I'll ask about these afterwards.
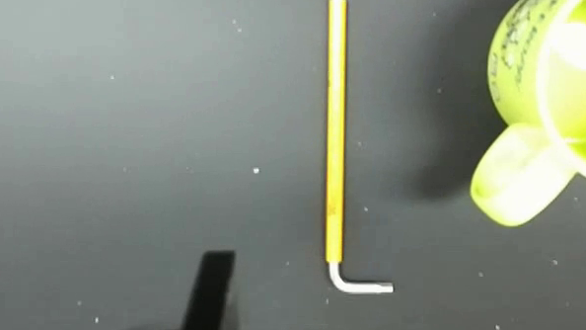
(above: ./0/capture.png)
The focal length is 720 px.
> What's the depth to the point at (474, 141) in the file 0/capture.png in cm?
36.4 cm
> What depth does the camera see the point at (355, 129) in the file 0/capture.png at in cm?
36.6 cm
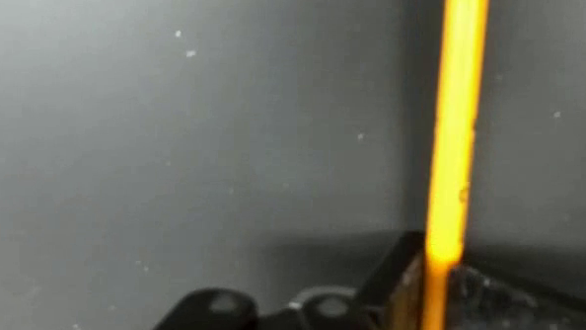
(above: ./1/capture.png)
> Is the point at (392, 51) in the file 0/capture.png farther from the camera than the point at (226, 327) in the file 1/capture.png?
Yes
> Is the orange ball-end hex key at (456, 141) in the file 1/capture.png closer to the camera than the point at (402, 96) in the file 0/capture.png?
Yes
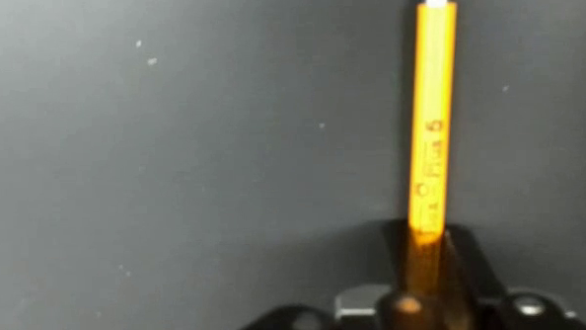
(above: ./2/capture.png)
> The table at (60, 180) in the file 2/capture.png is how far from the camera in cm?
17.5 cm
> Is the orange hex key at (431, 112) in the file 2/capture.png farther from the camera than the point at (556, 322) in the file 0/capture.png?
No
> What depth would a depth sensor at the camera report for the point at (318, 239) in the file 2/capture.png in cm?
17.4 cm
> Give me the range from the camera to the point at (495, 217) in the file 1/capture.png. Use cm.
16.2 cm
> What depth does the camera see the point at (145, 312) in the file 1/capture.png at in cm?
17.6 cm
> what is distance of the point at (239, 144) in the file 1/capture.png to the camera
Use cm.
16.4 cm
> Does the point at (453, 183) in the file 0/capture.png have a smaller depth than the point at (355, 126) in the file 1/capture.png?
No
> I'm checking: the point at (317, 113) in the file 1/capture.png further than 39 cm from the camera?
No
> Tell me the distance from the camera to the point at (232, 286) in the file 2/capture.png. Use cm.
17.8 cm
